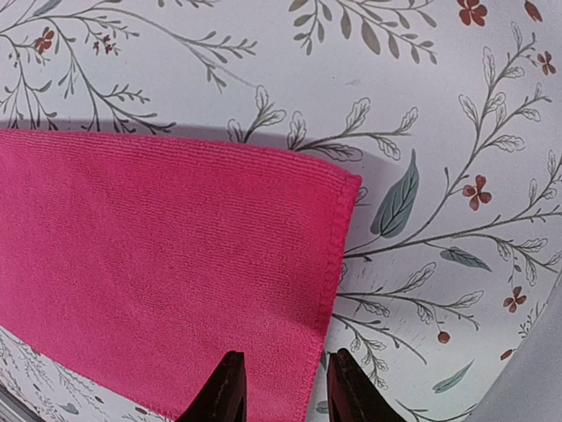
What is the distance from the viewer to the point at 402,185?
0.108 metres

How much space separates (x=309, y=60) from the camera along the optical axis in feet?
0.335

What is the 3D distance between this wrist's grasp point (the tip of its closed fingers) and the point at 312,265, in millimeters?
37

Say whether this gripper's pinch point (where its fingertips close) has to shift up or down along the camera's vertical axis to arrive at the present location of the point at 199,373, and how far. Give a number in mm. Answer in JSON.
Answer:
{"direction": "down", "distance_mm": 30}

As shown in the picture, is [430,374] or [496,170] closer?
[496,170]

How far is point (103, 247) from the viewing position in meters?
0.121

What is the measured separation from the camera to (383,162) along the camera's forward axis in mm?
107

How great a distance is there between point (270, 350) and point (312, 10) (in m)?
0.142

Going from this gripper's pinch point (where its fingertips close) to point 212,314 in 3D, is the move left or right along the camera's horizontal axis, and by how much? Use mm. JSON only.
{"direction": "left", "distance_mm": 32}

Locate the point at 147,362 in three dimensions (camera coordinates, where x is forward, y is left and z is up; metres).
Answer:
(0.133, 0.071, -0.081)

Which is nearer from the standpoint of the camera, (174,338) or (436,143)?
(436,143)

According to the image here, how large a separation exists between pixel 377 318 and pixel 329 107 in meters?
0.089

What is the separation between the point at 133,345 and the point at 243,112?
0.126 m

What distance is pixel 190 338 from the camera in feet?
0.414

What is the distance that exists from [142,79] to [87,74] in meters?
0.034

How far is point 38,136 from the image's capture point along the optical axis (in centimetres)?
11.4

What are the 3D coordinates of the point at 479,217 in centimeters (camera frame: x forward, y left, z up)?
(10.7, -8.3, -0.4)

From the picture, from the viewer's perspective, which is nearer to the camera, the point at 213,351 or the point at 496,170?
the point at 496,170

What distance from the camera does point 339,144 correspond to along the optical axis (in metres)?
0.107

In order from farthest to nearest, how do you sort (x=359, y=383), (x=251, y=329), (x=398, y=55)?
(x=251, y=329)
(x=398, y=55)
(x=359, y=383)

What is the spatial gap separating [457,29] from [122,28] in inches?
5.68

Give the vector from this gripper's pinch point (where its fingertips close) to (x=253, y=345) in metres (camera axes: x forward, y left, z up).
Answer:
(0.030, 0.014, -0.008)

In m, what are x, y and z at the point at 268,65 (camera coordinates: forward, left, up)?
(0.104, 0.005, 0.054)

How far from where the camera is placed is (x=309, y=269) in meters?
0.113

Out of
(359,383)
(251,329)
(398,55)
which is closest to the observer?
(359,383)

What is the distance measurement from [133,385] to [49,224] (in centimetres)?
10.2

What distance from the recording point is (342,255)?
109 mm
